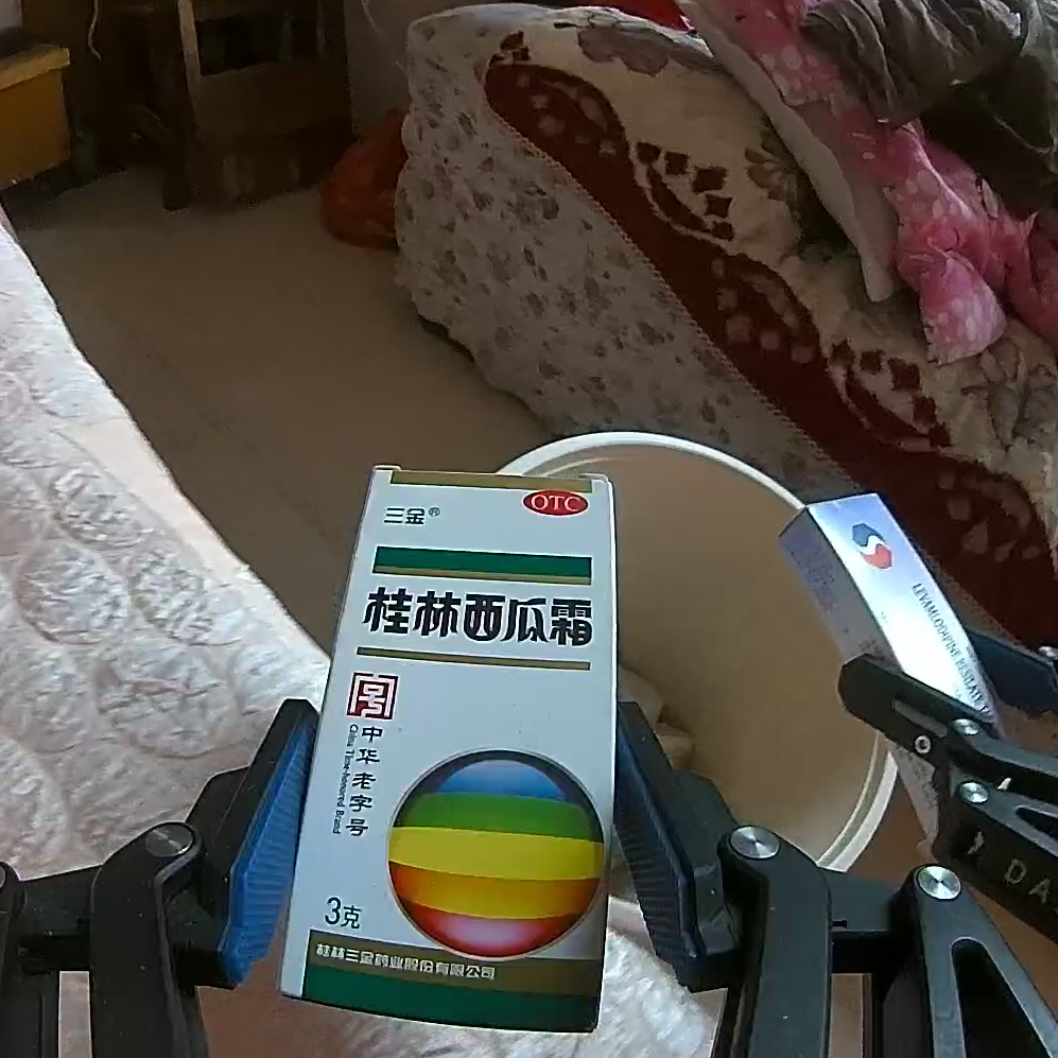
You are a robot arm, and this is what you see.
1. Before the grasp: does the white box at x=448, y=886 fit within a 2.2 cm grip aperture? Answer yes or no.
No.
